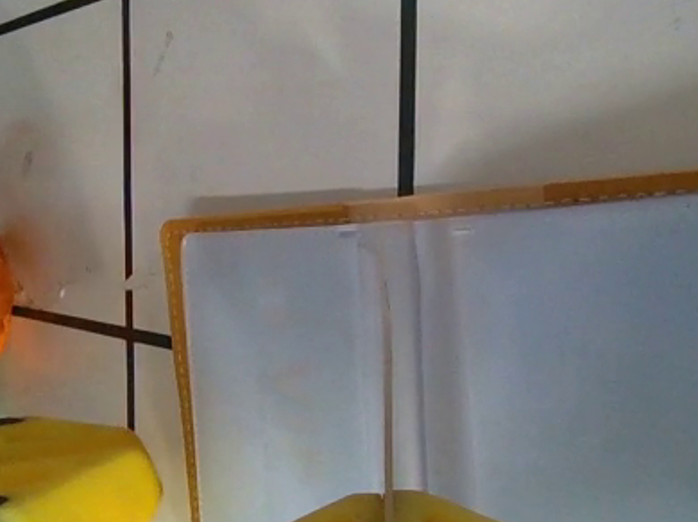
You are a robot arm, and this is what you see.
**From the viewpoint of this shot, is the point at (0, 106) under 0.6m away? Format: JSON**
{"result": true}

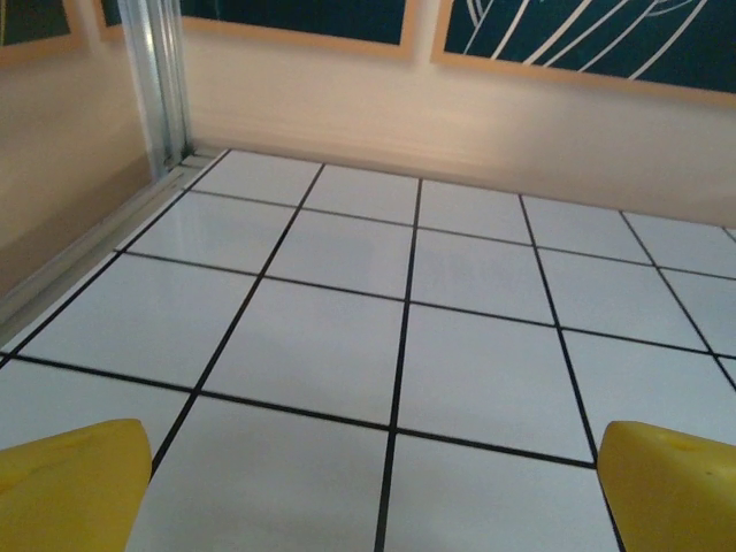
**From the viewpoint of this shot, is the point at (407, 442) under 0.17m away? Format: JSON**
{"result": false}

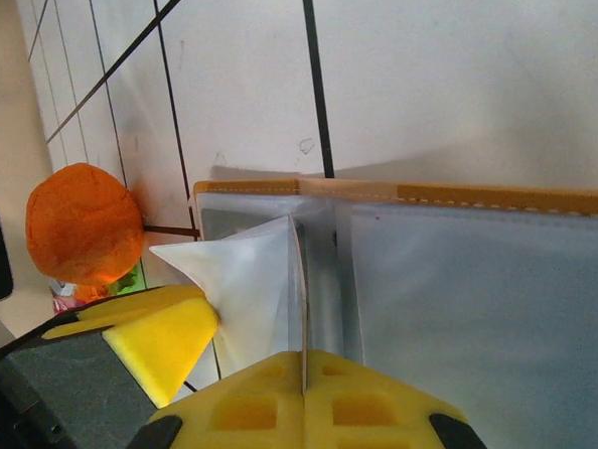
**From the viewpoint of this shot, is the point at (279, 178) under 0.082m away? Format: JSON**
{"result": false}

